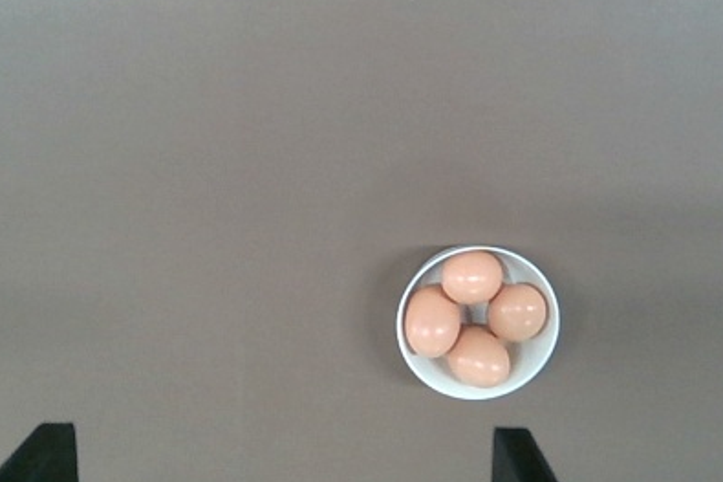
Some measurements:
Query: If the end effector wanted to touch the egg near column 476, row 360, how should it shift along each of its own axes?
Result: 11.5 cm to the right, 10.8 cm down, 34.0 cm forward.
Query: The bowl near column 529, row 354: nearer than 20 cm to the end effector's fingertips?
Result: No.
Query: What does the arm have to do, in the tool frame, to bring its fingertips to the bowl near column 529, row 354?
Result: 15.9 cm to the right, 11.0 cm down, 35.6 cm forward.
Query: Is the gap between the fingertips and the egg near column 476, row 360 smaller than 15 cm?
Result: No.
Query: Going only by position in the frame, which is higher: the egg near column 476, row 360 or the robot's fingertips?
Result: The egg near column 476, row 360.
